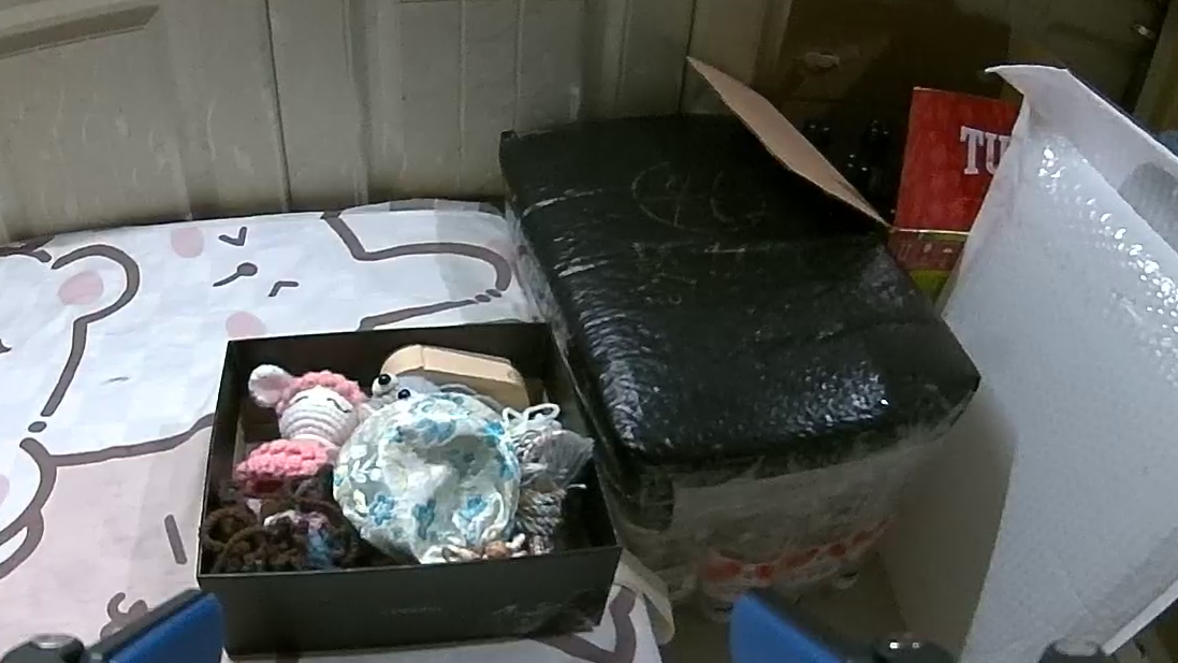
Does the blue floral cloth pouch @ <427, 475> measure over 5 centimeters across? yep
To end up at the black box @ <529, 595>, should the toy @ <320, 406> be nudged left or right? right
If the blue floral cloth pouch @ <427, 475> is your reference, is the black box @ <529, 595> up or down in this image? down
With respect to the picture, does the black box @ <529, 595> head down or up to reach the toy @ <320, 406>? up
